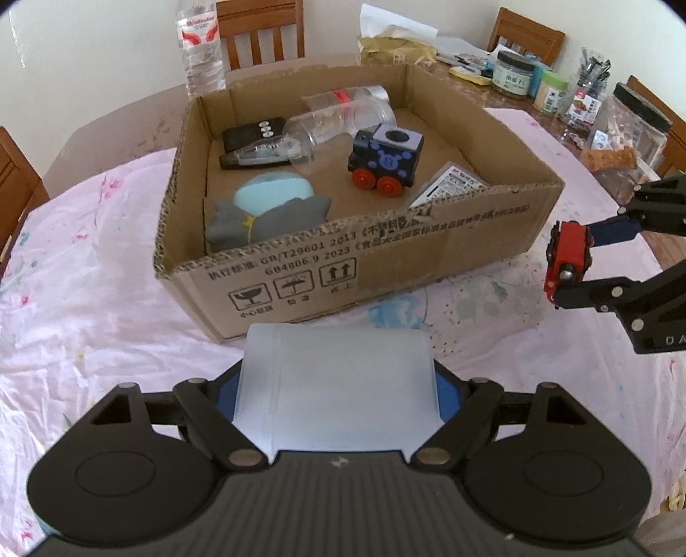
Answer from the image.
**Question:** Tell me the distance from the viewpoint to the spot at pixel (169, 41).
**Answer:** 76.1 cm.

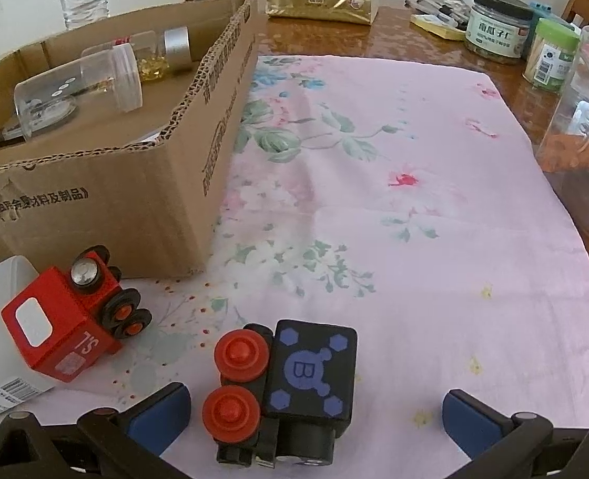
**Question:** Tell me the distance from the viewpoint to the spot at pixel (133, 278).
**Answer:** 17.8 cm.

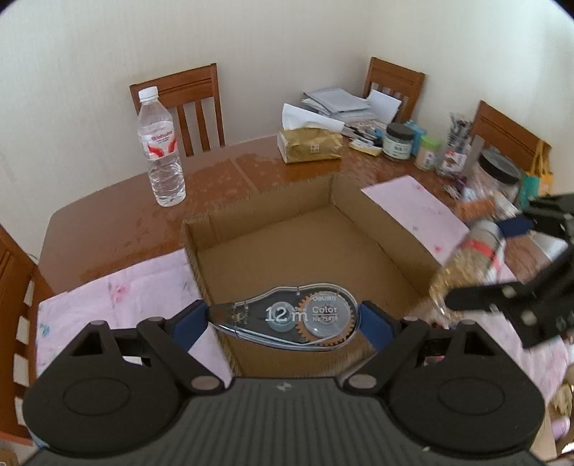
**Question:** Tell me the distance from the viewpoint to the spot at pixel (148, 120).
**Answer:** 35.1 cm.

